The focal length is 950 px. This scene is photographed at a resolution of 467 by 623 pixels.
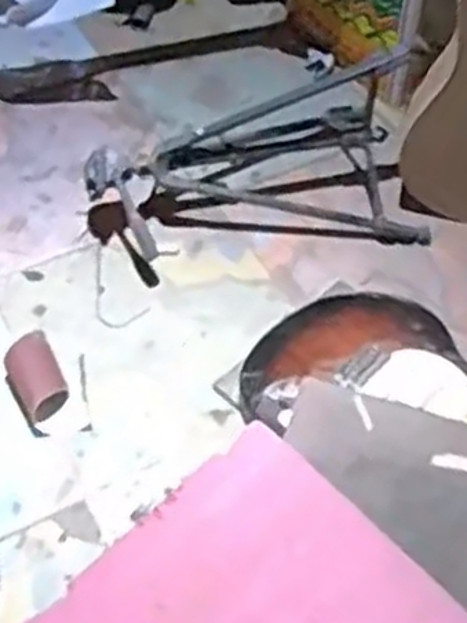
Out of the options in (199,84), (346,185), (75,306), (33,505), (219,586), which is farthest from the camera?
(199,84)

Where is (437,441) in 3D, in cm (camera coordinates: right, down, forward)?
(17.9, 11.2, 86.0)

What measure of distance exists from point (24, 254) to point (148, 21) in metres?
0.698

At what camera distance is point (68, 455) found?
4.312ft

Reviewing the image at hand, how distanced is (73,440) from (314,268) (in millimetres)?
452

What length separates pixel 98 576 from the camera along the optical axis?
796mm

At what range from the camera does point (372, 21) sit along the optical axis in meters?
1.700

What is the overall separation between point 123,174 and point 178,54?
47.6 centimetres

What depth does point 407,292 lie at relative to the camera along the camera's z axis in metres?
1.511

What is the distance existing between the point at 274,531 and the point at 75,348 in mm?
657

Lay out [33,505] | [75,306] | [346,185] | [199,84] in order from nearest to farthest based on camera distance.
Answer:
[33,505], [75,306], [346,185], [199,84]

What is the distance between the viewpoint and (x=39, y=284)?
1.475m

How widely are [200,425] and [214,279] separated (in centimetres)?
25.8

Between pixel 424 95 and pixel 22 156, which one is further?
pixel 22 156

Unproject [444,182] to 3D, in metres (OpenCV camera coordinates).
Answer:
(0.338, -0.206, 1.509)

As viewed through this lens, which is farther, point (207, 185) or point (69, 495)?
point (207, 185)

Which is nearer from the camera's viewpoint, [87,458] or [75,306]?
[87,458]

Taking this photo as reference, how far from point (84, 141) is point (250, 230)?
400mm

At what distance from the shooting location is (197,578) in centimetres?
79.0

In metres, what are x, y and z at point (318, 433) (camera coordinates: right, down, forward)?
(0.077, 0.107, 0.881)

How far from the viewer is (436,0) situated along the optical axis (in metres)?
1.546

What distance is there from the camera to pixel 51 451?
131.8cm

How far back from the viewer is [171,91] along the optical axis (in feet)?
5.798
